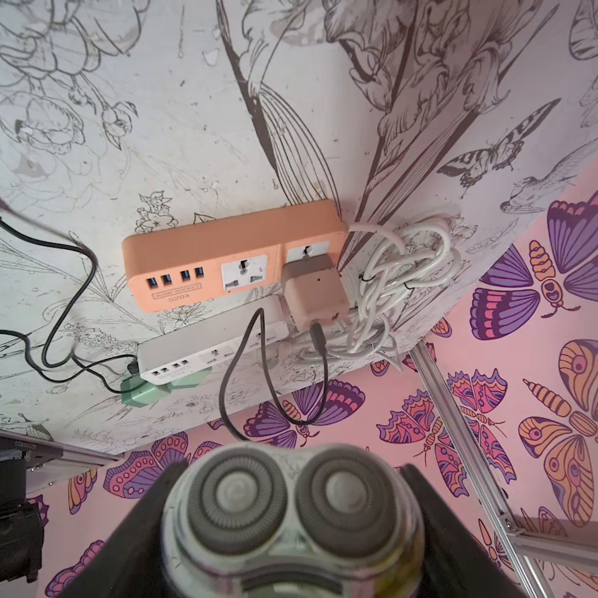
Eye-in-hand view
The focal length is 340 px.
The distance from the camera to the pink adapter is 25.1 cm.
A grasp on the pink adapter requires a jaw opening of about 4.4 cm.
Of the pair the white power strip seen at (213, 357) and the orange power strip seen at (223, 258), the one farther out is the white power strip.
